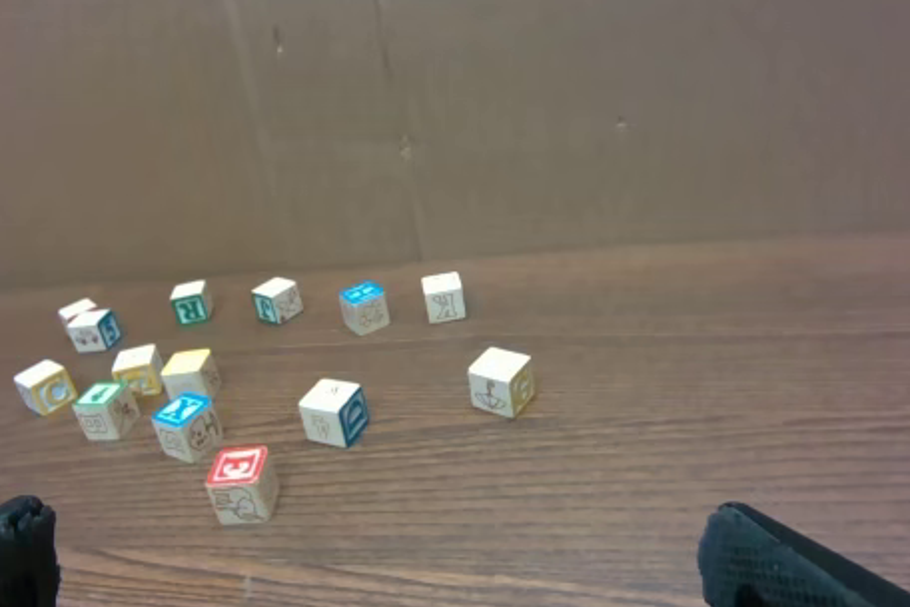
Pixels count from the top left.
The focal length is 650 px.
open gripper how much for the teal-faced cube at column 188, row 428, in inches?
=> About 1.6 in.
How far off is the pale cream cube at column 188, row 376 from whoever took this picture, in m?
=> About 0.470 m.
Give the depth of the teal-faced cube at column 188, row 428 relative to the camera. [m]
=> About 0.411 m.
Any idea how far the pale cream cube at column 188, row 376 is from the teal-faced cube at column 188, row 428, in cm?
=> About 6.7 cm.
